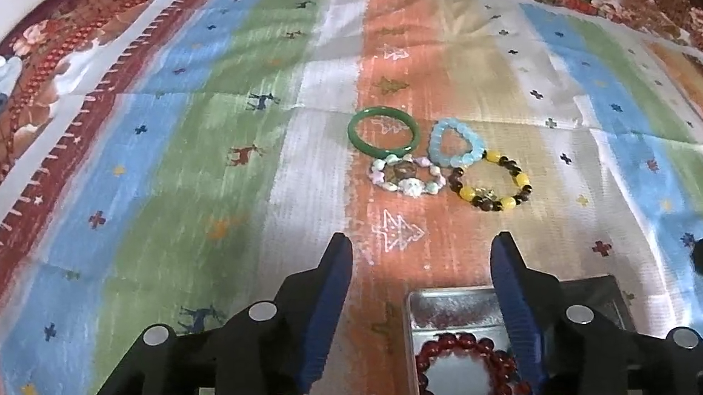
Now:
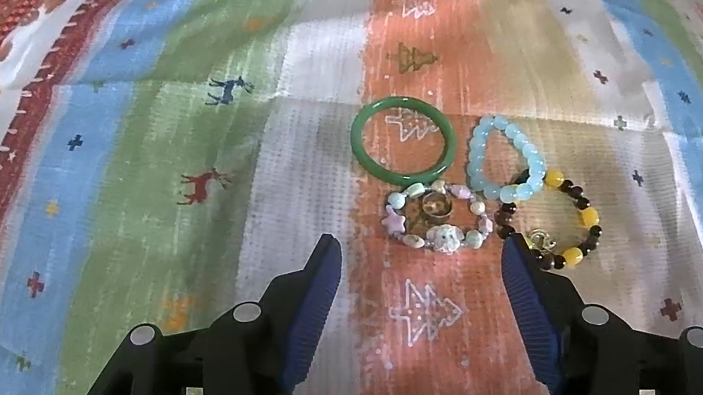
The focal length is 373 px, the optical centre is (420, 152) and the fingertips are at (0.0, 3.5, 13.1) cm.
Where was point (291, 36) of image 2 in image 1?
[306, 69]
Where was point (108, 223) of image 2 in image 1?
[168, 178]
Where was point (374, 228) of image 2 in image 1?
[363, 180]
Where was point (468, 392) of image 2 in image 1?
[429, 286]
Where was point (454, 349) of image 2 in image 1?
[419, 257]
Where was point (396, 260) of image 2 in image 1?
[377, 198]
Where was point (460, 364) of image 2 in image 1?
[423, 267]
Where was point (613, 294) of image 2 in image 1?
[546, 233]
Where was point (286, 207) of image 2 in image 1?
[303, 167]
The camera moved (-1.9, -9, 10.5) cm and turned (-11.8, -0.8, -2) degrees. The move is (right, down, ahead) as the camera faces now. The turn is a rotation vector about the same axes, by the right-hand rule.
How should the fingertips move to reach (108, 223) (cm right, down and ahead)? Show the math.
In image 1: (168, 178)
Lens distortion: too large to triangulate
Depth by eye ≈ 17.7 cm
Right of the camera ≈ -20.5 cm
Down from the camera ≈ 4.7 cm
Offset = (right, down, depth) − fingertips = (-20.5, 4.7, 17.7) − (0.0, 3.5, 13.1) = (-20.5, 1.2, 4.6) cm
Would the fingertips close on that exact spot? no
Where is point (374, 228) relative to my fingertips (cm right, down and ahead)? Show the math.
In image 1: (363, 180)
Lens distortion: small
With the camera's turn undone = (363, 180) rotated by (11.8, 0.8, 2) degrees = (368, 101)
Parallax in y = 101 − 228 = -127 px
Pixels from centre = 101 − 152 = -51 px
Depth = (focal length × move down − pixels from centre × move ahead) / parallax = (373 × (-9) − (-51) × 10.5) / (-127) = (-3357 − (-535.5)) / (-127) = -2821.5 / (-127) = 22.2 cm
Right of the camera = (x − centre x) × depth / focal length = (374 − 420) × 22.2 / 373 = -2.7 cm
Down from the camera = (y − centre y) × depth / focal length = (228 − 152) × 22.2 / 373 = 4.5 cm
Offset = (right, down, depth) − fingertips = (-2.7, 4.5, 22.2) − (0.0, 3.5, 13.1) = (-2.7, 1.0, 9.1) cm
Would the fingertips close on that exact spot? no
